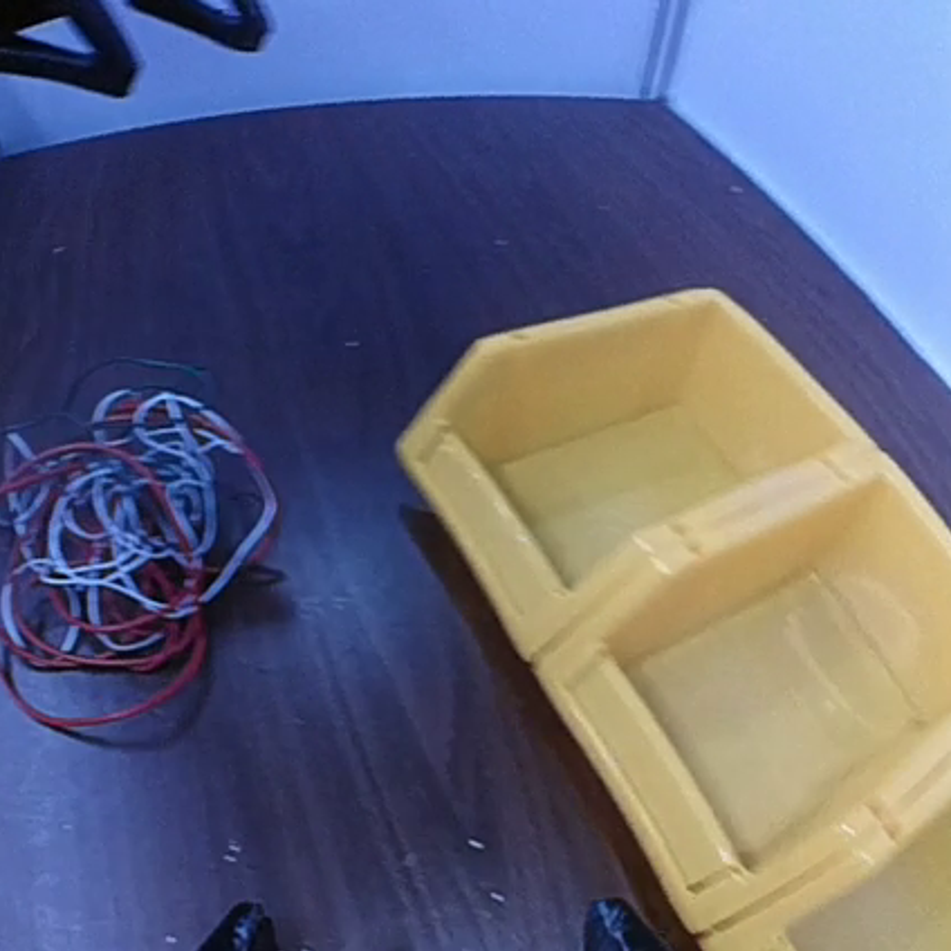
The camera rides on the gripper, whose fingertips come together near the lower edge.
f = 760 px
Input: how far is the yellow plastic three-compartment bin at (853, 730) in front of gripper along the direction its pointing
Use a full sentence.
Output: Moving straight along its axis, the tool tip reaches the level of the yellow plastic three-compartment bin at (853, 730) after 7.0in.
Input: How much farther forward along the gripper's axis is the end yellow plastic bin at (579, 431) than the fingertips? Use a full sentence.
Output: The end yellow plastic bin at (579, 431) lies ahead of the gripper tips, along the gripper axis, by 12.6in.
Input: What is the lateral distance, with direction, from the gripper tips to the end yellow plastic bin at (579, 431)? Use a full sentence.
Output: For the fingers to line up with the end yellow plastic bin at (579, 431), the hand should shift 3.2in to the right.
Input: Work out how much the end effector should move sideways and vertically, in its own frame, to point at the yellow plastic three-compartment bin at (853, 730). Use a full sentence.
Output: To center the yellow plastic three-compartment bin at (853, 730) on the tool axis, the gripper moves 7.7in to the right and 4.5in down.
